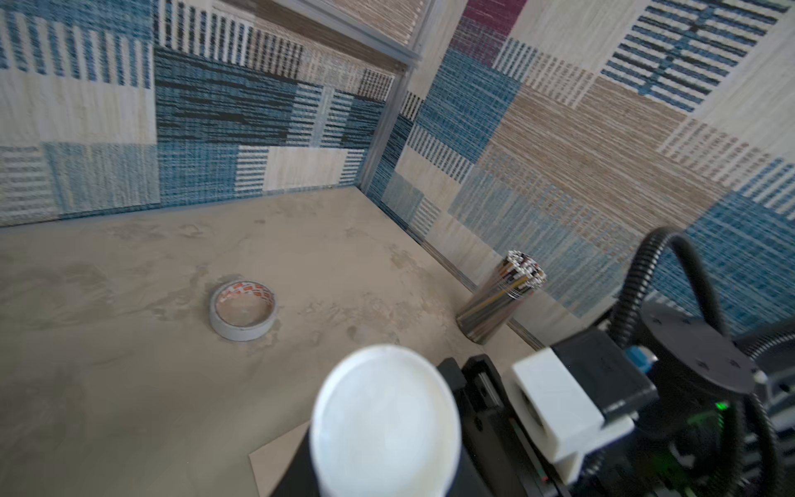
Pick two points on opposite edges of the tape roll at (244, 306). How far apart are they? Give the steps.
Actual span ≈ 9.4 cm
Opposite edges: (243, 280), (243, 341)
Span in pixels = 341 - 280 = 61 px
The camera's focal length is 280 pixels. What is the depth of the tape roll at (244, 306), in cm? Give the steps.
Distance from the camera = focal length × actual span / span in pixels = 280 × 9.4 / 61 = 43.1 cm
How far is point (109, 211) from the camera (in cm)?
48.0
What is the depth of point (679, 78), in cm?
47.4
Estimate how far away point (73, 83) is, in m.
0.368
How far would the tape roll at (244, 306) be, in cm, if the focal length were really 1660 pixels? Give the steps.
Distance from the camera = focal length × actual span / span in pixels = 1660 × 9.4 / 61 = 255.8 cm
